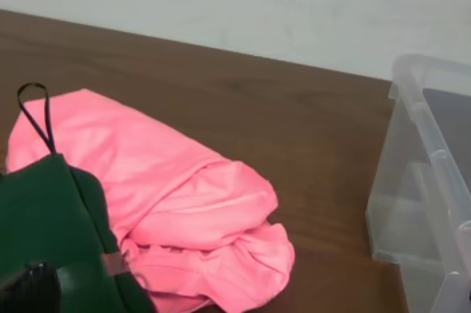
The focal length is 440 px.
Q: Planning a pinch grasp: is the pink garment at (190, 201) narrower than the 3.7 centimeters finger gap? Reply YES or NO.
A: NO
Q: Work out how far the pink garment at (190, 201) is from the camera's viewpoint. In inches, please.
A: Depth: 10.8 inches.
